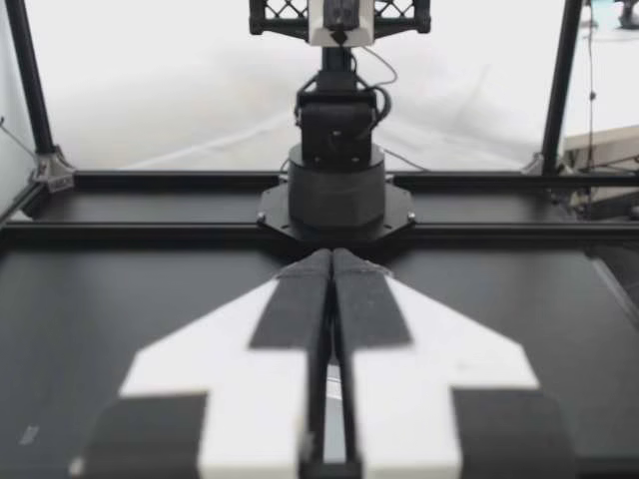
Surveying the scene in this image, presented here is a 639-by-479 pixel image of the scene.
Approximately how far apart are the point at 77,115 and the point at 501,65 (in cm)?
64.0

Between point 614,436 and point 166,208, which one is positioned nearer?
point 614,436

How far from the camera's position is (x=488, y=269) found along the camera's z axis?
2.414 feet

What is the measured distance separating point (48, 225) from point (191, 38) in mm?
343

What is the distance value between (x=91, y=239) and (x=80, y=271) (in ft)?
0.254

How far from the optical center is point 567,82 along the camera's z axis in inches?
35.12

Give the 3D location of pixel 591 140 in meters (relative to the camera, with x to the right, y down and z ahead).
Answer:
(0.408, -0.156, 1.031)

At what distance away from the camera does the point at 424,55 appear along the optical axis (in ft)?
3.176

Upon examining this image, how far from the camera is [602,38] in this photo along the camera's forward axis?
1.724 metres

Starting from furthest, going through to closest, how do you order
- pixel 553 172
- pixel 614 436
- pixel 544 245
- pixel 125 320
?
pixel 553 172 > pixel 544 245 > pixel 125 320 > pixel 614 436

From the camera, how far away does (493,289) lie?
0.698 m

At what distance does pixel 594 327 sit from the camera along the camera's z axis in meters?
0.638

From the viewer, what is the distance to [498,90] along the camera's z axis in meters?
0.974

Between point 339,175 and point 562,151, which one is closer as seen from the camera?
point 339,175

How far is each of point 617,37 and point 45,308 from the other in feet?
5.359

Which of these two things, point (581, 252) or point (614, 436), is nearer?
point (614, 436)

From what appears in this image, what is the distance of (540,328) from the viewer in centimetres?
63.6

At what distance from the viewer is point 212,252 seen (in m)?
0.772

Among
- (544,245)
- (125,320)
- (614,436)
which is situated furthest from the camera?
(544,245)

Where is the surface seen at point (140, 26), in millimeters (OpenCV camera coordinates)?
(-286, -303, 915)

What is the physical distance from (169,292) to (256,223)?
6.57 inches

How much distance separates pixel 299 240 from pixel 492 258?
0.231m

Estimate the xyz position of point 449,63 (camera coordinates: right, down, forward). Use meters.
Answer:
(0.168, -0.264, 0.969)
